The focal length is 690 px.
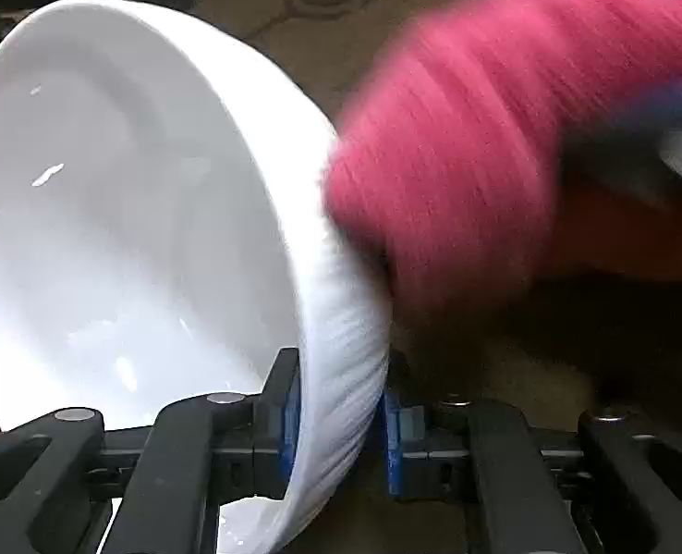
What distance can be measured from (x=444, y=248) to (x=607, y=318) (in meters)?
0.094

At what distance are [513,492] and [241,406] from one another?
0.150 feet

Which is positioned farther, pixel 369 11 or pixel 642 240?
pixel 369 11

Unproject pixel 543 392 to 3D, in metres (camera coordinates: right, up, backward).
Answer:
(0.053, -0.031, -0.174)

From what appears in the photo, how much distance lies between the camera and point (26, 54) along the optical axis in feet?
0.458

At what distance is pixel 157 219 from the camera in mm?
157

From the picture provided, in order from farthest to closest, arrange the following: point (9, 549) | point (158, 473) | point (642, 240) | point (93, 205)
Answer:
point (93, 205)
point (642, 240)
point (158, 473)
point (9, 549)

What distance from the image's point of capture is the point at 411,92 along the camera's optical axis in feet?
0.349

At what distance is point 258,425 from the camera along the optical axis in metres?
0.103

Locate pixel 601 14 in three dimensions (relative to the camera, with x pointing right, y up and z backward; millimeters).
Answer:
(43, 43, -103)

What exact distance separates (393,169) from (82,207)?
0.091 m

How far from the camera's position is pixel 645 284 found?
0.182 metres

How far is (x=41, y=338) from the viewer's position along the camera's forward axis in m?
0.173

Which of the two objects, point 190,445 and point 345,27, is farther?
point 345,27

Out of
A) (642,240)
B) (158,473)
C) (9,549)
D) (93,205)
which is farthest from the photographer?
(93,205)

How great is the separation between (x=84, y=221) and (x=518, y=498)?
0.414ft

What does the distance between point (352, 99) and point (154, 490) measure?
19.5 cm

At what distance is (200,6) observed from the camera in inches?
12.07

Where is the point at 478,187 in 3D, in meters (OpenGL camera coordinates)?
(0.021, 0.014, -0.104)

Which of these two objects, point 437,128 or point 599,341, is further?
point 599,341

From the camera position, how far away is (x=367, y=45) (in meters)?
0.266

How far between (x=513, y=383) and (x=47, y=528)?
13.2 centimetres

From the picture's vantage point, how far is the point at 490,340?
0.185m
